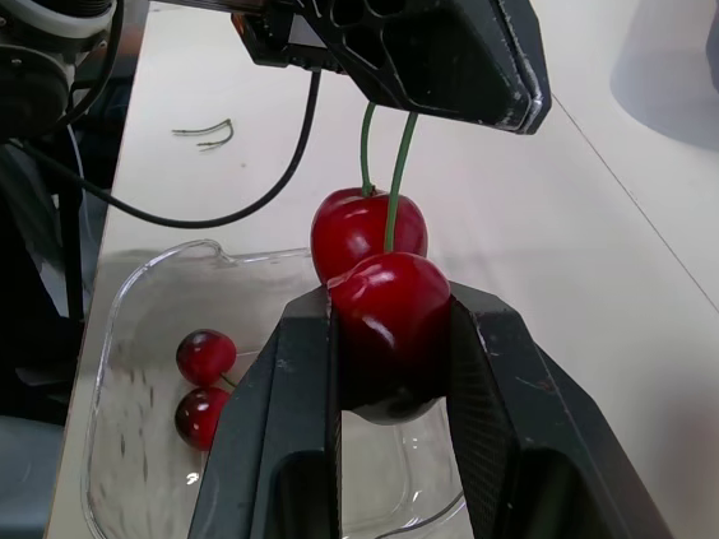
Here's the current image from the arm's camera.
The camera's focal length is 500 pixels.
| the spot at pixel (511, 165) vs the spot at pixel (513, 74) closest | The spot at pixel (513, 74) |
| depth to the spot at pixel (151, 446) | 10 in |
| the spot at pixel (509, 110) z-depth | 3 in |
